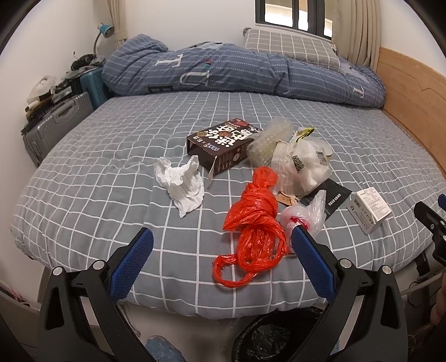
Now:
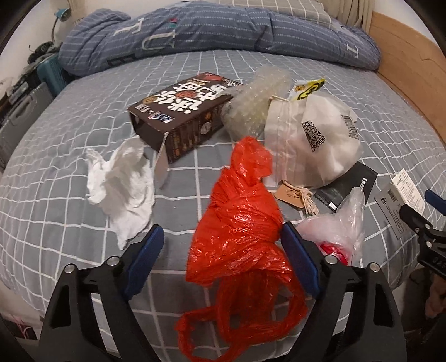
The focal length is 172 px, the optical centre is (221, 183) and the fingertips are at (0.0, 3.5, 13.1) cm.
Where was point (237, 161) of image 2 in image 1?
[255, 178]
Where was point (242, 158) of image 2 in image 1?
[258, 177]
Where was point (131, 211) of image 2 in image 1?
[189, 198]
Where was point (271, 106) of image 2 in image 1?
[277, 146]
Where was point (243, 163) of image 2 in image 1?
[258, 180]
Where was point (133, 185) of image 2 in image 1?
[192, 183]
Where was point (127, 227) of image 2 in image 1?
[187, 205]
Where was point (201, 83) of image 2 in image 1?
[234, 127]
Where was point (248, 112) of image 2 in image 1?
[262, 149]
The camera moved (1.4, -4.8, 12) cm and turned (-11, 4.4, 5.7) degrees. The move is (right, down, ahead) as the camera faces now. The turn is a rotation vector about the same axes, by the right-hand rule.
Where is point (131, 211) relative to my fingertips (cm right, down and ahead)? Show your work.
In image 1: (189, 198)
Lens distortion: too large to triangulate
Depth ~ 14.8 cm
Right of the camera ~ -8.7 cm
Down from the camera ~ 2.7 cm
Offset = (right, down, depth) - fingertips = (-8.7, 2.7, 14.8) - (0.0, 3.5, 13.1) = (-8.7, -0.8, 1.7) cm
Between the fingers? no
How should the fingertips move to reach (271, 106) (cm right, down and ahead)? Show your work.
In image 1: (277, 146)
Lens distortion: too large to triangulate
Depth ~ 17.7 cm
Right of the camera ~ 5.8 cm
Down from the camera ~ -8.8 cm
Offset = (right, down, depth) - fingertips = (5.8, -8.8, 17.7) - (0.0, 3.5, 13.1) = (5.8, -12.3, 4.6) cm
Between the fingers? no
